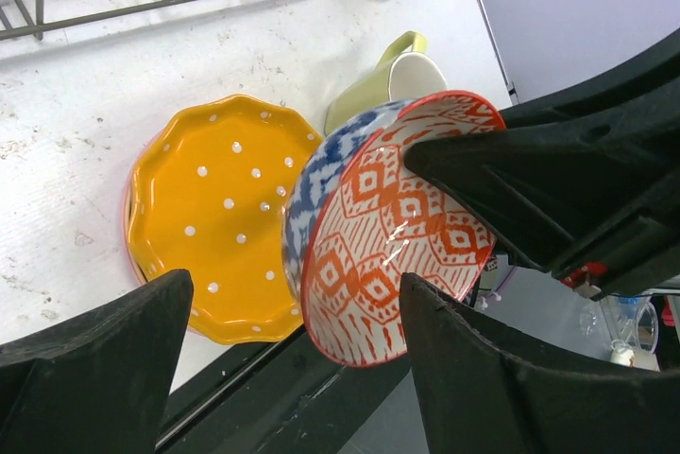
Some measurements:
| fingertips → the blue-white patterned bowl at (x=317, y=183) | 0.04 metres |
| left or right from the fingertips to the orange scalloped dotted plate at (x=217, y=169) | left |
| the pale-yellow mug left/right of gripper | right |
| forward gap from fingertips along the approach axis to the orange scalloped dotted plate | 0.16 metres |
